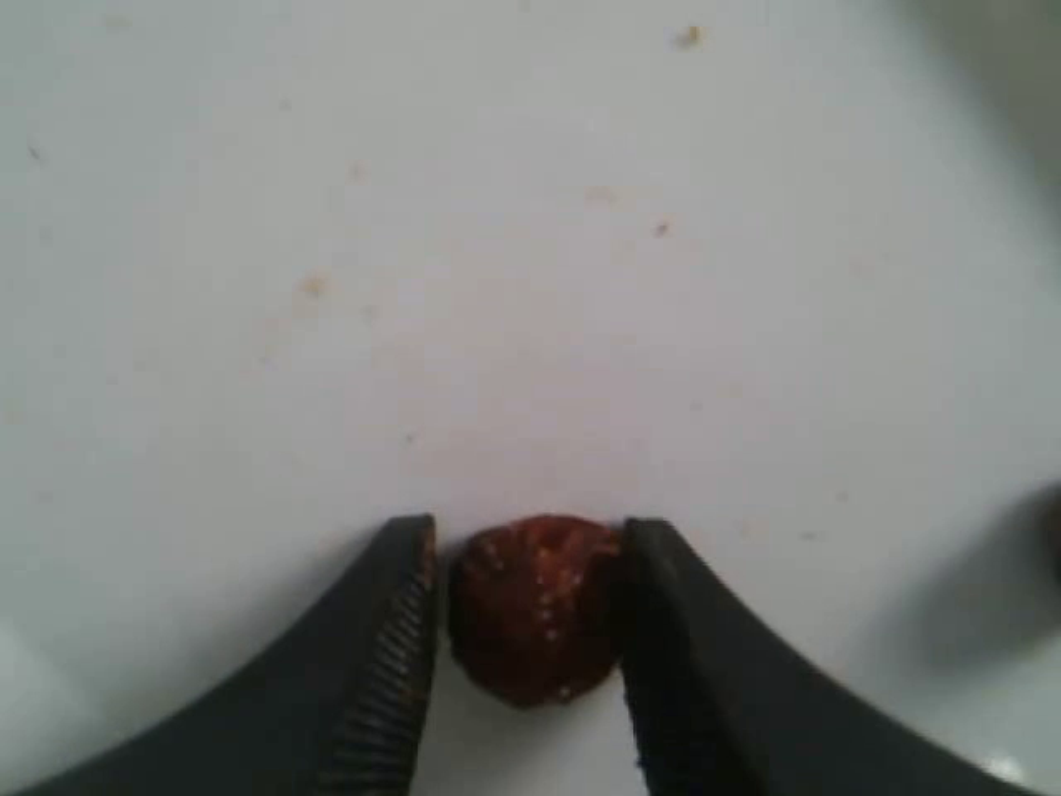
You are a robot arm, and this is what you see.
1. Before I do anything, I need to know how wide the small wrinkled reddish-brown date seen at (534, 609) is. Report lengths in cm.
Approximately 2.4 centimetres
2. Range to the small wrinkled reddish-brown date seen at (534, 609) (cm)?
Approximately 10.5 centimetres
